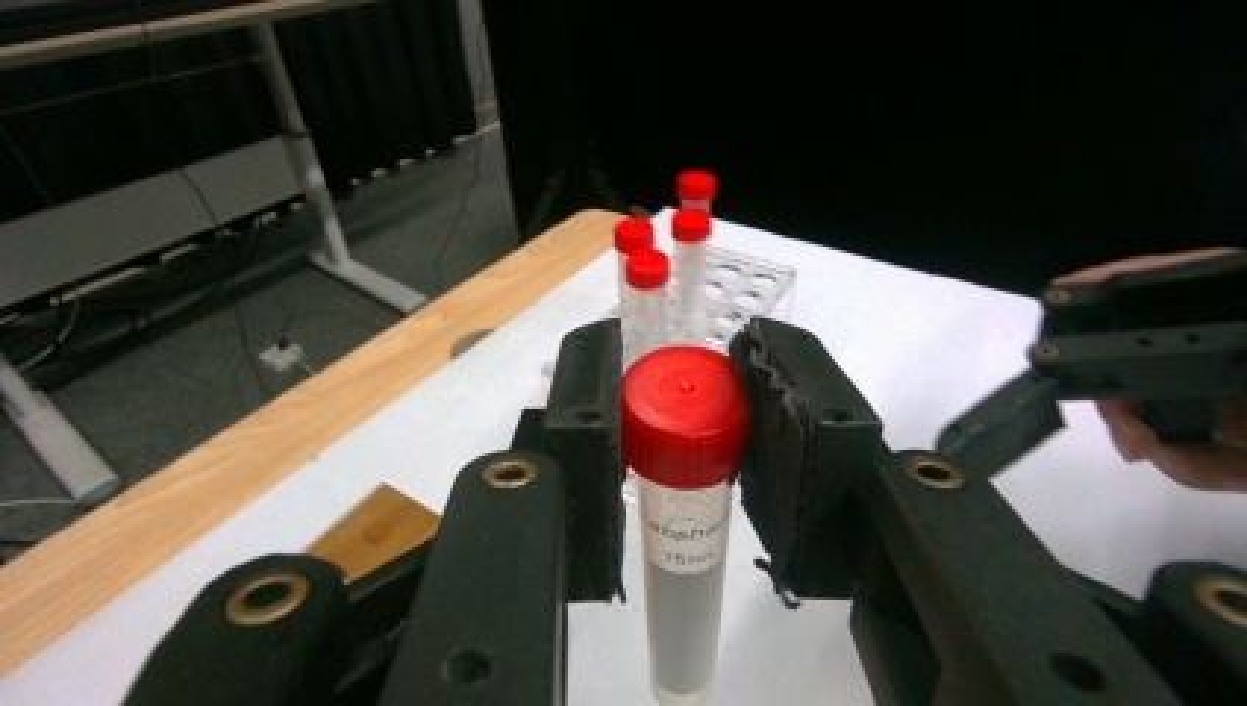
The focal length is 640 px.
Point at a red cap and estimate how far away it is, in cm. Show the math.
Position in the image: (686, 407)
Endpoints: (683, 348), (683, 486)
Apparent size = 486 - 348 = 138 px
Actual size ≈ 1.9 cm
Distance from the camera = focal length × actual size / apparent size = 640 × 1.9 / 138 = 8.8 cm
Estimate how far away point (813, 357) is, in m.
0.083
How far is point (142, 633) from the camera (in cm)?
29.5
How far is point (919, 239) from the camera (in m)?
1.032
